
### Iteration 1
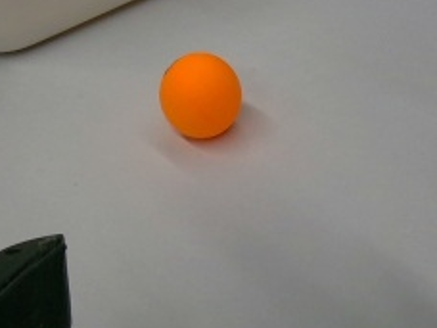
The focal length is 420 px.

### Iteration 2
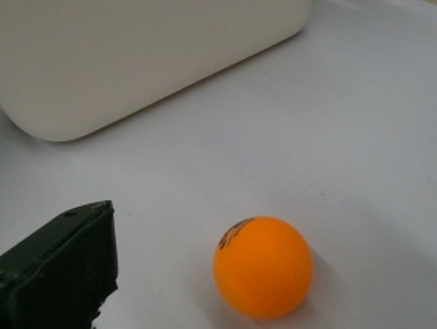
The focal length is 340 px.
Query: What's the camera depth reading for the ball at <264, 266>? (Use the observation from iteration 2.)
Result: 4.8 in
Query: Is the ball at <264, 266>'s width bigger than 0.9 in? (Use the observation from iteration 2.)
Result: yes
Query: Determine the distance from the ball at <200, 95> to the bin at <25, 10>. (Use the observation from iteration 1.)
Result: 6.2 in
